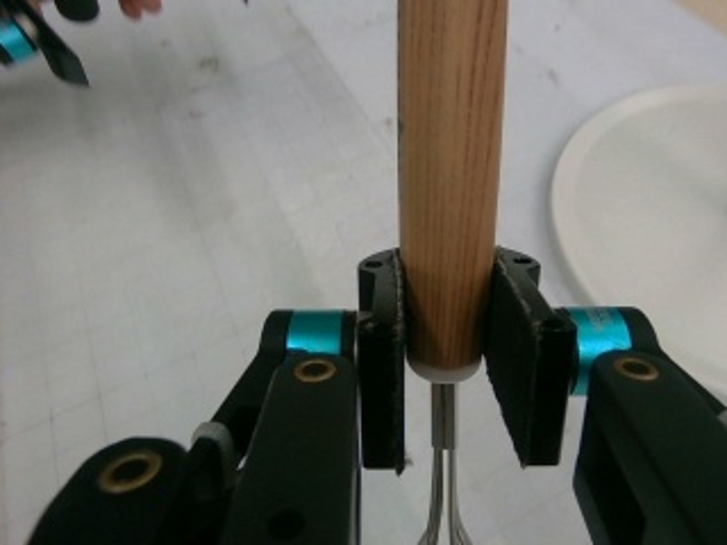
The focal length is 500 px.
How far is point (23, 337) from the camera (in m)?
0.26
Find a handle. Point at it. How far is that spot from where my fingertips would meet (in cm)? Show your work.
Where the fingertips would meet: pixel (431, 300), depth ≈ 11.2 cm
Handle: pixel (450, 28), depth ≈ 7.4 cm
Ahead = object depth − fingertip depth = 7.4 − 11.2 = -3.8 cm
Right of the fingertips ≈ 0.0 cm
Down from the fingertips ≈ -4.3 cm
Straight-line distance = √(ahead² + right² + down²) = √((-3.8)² + 0.0² + (-4.3)²) = 5.7 cm
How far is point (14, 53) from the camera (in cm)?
20.9
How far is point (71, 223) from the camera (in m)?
0.30
